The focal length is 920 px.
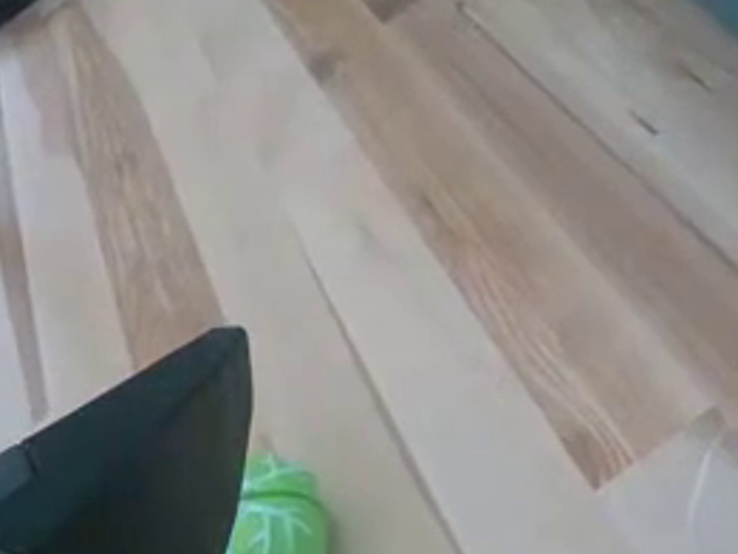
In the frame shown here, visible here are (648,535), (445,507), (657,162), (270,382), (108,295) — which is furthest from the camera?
(108,295)

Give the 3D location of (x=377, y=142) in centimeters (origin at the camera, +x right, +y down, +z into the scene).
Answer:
(0.4, -6.0, 40.3)

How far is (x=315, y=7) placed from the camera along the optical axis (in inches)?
19.11

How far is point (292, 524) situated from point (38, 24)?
1.578 feet

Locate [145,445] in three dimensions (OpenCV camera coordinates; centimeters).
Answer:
(-1.8, 1.4, 7.7)

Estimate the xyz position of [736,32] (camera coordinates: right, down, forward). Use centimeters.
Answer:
(13.6, -9.0, 32.6)

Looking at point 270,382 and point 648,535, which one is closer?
point 648,535

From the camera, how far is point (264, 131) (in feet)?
1.46

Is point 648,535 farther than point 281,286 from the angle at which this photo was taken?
No

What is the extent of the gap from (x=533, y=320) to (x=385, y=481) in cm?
7.3

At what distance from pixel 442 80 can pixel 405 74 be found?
0.070 feet

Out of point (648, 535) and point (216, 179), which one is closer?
point (648, 535)

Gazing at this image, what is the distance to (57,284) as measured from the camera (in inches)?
18.02

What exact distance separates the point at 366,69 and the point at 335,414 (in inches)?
7.04

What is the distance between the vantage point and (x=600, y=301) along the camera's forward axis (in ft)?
1.00

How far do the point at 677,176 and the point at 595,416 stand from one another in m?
0.09

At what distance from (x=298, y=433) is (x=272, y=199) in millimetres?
120

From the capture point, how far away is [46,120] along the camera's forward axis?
0.56m

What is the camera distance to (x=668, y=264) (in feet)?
0.99

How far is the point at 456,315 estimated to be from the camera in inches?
13.05

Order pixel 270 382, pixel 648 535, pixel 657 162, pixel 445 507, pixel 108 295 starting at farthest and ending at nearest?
1. pixel 108 295
2. pixel 270 382
3. pixel 657 162
4. pixel 445 507
5. pixel 648 535

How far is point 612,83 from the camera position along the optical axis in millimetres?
355

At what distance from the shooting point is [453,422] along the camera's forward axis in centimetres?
30.9
